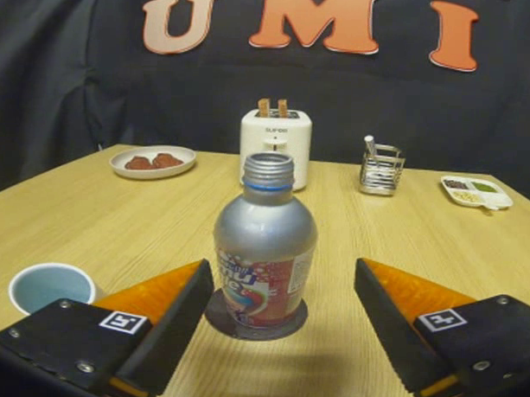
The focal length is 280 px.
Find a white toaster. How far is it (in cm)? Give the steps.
Pixel: (273, 132)
Endpoints: (241, 144), (309, 151)
Size in the image = √((309 − 241)² + (151 − 144)²) = 68 px
Actual size ≈ 14.0 cm
Depth = focal length × actual size / size in the image = 280 × 14.0 / 68 = 57.6 cm
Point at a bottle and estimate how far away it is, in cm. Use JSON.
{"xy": [265, 232], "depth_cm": 15.7}
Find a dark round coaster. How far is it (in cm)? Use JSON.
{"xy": [220, 318], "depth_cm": 20.9}
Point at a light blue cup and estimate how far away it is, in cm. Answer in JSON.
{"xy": [66, 285], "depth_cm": 14.4}
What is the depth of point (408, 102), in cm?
71.4
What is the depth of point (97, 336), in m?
0.055
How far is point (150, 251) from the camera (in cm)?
32.3
